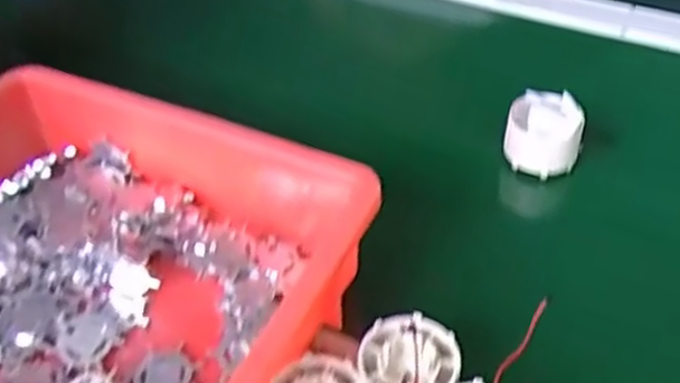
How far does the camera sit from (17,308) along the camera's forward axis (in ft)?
1.489

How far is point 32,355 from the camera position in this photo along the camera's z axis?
16.89 inches

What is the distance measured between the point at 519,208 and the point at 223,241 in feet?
0.748

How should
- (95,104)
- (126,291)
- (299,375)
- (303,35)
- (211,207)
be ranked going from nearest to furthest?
(299,375), (126,291), (211,207), (95,104), (303,35)

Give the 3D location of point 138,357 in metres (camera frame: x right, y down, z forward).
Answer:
(-0.117, 0.097, 0.424)

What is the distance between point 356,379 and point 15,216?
25.8 centimetres

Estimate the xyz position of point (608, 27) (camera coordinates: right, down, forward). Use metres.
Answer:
(0.244, -0.148, 0.675)

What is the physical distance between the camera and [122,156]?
51.4 cm

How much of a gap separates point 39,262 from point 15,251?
0.018 meters

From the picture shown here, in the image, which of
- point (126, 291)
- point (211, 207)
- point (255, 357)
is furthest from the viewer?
point (211, 207)

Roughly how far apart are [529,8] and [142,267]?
0.458 meters

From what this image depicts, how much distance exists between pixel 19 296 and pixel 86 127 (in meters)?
0.155

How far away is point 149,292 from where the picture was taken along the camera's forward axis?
1.493 feet

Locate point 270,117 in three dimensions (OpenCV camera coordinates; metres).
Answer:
(-0.094, -0.099, 0.992)

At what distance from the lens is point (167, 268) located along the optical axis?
0.463 metres

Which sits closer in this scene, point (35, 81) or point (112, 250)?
point (112, 250)

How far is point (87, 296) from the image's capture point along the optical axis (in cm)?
45.7

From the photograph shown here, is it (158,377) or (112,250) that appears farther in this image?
(112,250)

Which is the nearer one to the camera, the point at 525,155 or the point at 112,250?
the point at 112,250

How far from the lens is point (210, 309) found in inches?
17.42

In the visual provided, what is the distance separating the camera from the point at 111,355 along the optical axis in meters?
0.425

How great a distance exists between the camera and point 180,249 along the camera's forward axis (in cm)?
47.4

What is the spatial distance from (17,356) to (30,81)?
19.1 cm
